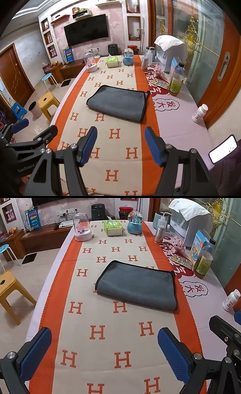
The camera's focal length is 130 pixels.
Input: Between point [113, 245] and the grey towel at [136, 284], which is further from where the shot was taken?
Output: point [113, 245]
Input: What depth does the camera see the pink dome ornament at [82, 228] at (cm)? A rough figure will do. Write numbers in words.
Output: sixty-five centimetres
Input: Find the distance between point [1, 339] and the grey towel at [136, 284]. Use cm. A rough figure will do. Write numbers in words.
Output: one hundred fifty-seven centimetres
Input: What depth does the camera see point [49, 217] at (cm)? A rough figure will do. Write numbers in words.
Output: one hundred seventy-five centimetres
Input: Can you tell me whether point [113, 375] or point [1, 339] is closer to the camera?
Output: point [113, 375]
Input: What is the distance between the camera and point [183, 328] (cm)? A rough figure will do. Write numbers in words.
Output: thirty-eight centimetres
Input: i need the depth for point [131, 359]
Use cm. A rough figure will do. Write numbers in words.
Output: thirty-two centimetres
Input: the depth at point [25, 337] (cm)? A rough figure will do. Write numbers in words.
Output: one hundred centimetres
